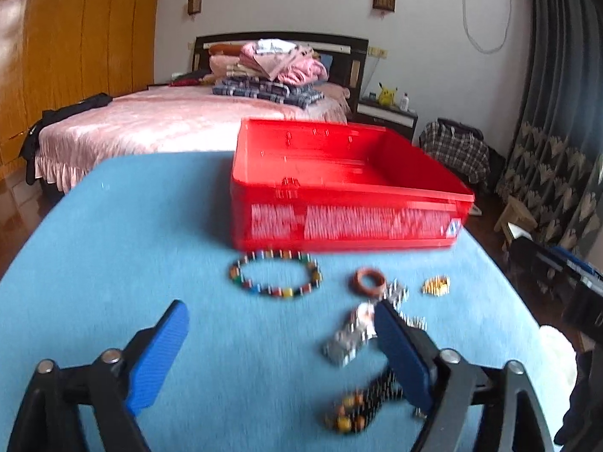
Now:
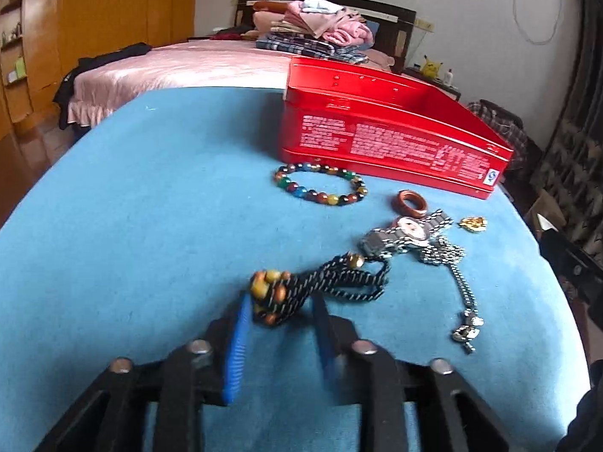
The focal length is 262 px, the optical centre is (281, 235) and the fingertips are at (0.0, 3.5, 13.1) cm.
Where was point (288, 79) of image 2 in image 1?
[236, 158]
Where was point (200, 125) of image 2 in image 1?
[154, 209]
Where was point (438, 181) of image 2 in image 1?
[397, 246]
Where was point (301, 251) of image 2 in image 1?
[260, 358]
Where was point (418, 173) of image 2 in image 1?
[375, 243]
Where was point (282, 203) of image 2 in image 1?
[238, 303]
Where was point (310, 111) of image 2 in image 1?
[257, 202]
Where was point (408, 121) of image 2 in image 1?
[361, 197]
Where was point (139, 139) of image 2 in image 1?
[96, 228]
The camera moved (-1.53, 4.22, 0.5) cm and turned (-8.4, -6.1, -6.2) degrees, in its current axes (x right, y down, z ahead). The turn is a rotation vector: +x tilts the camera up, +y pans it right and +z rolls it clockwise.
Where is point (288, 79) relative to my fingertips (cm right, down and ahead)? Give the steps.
Match in image 1: (236, 158)
Lens distortion: too large to triangulate
Depth ≈ 20.8 cm
Right of the camera ≈ 0.6 cm
Down from the camera ≈ -14.3 cm
From the fingertips = (right, down, depth) - fingertips = (0.6, -14.3, 20.8) - (0.0, 3.5, 13.1) = (0.6, -17.8, 7.7) cm
Between the fingers? no
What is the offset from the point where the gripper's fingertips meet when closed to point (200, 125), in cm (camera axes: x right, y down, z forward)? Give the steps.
Match in image 1: (154, 209)
Lens distortion: too large to triangulate
Depth ≈ 26.9 cm
Right of the camera ≈ -9.3 cm
Down from the camera ≈ -12.5 cm
From the fingertips = (right, down, depth) - fingertips = (-9.3, -12.5, 26.9) - (0.0, 3.5, 13.1) = (-9.3, -16.0, 13.8) cm
Between the fingers? no
